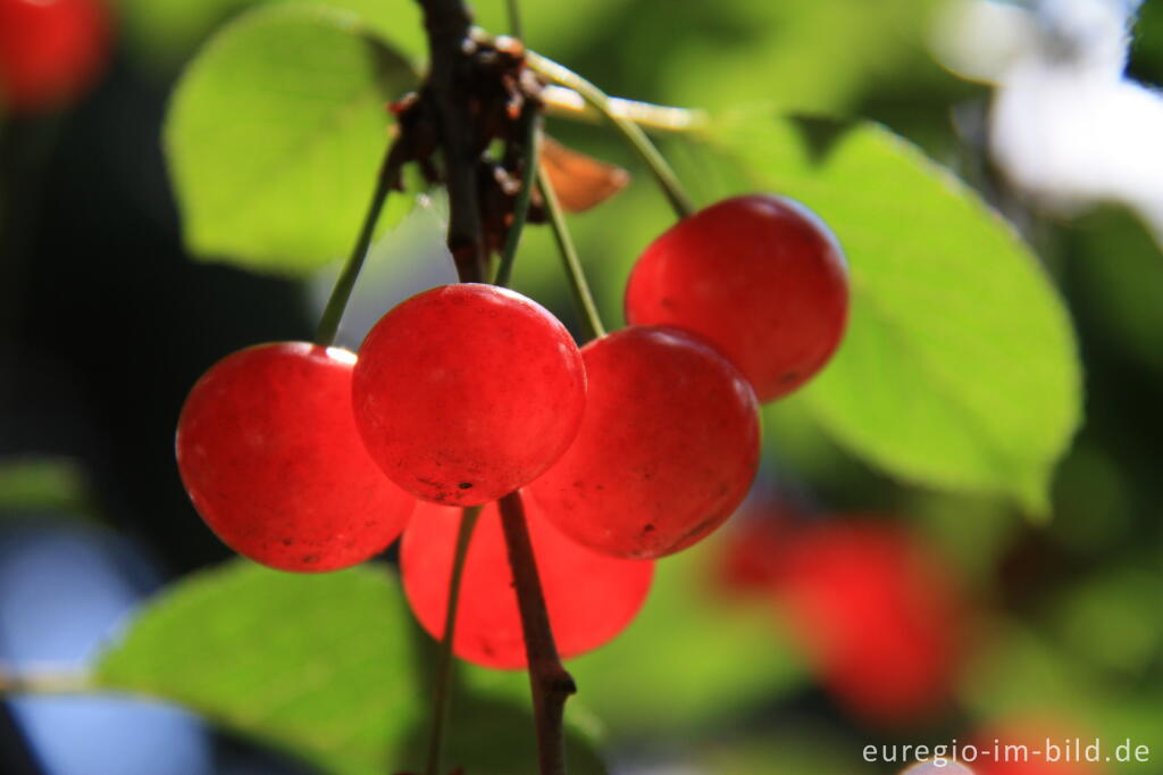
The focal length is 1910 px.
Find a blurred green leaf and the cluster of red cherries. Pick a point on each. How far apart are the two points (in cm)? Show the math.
Blurred green leaf: pixel (321, 672), depth ≈ 18.9 cm
Cluster of red cherries: pixel (526, 427), depth ≈ 12.5 cm
Difference in the image plane ≈ 3.4 cm
Depth difference = 18.9 - 12.5 = 6.4 cm
Straight-line distance = √(difference in the image plane² + depth difference²) = √(3.4² + 6.4²) = 7.2 cm
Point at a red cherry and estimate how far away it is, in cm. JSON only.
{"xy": [493, 598], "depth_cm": 14.7}
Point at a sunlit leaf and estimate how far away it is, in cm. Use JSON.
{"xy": [925, 313], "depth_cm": 18.4}
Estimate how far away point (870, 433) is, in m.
0.189
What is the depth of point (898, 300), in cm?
18.5
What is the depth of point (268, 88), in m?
0.180
